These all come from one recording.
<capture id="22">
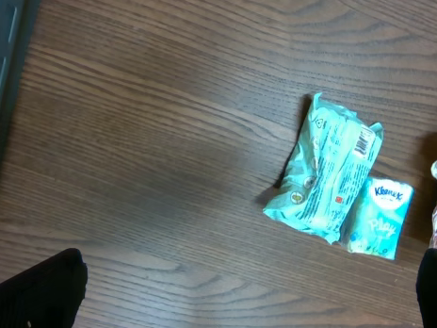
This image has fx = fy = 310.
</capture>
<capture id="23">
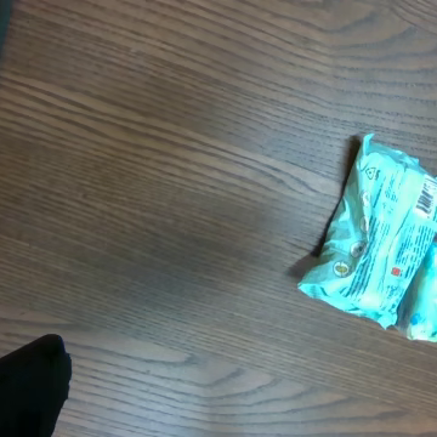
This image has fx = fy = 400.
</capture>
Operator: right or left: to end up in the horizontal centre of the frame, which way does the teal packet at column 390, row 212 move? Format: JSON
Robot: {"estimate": "left"}
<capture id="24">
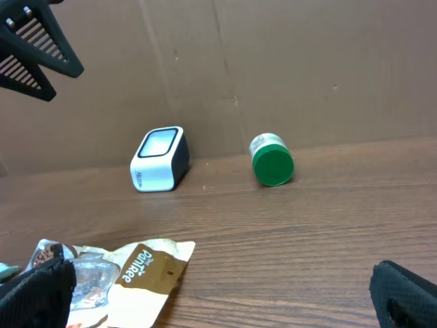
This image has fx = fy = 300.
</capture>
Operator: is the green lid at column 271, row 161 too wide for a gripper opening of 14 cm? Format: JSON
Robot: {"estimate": false}
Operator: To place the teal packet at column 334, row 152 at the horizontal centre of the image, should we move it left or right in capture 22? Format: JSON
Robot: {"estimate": "left"}
